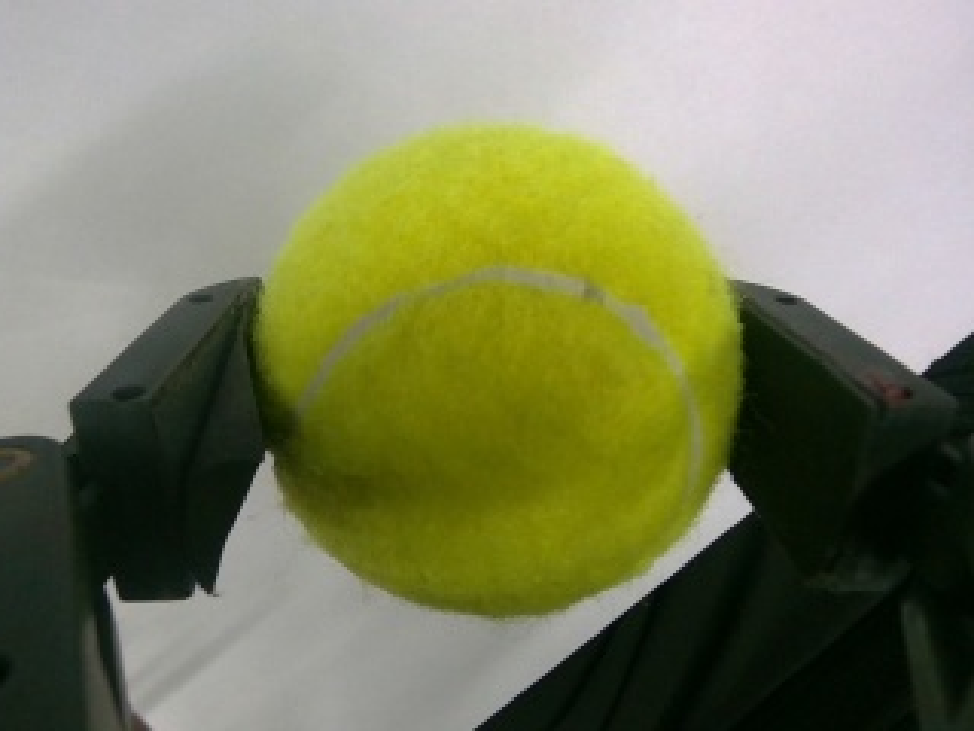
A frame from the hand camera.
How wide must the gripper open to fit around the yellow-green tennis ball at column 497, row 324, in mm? 66 mm.
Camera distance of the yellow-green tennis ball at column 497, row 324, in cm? 7.6 cm.
